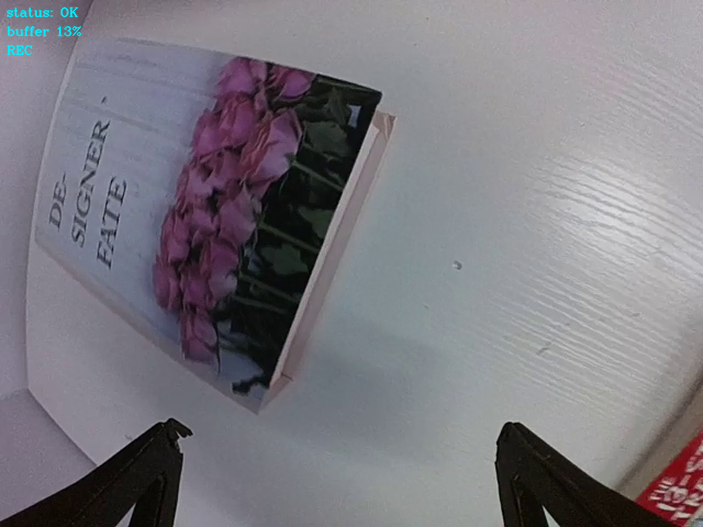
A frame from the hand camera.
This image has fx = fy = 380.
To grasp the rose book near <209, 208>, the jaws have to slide left.
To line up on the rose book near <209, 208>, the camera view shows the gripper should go up.
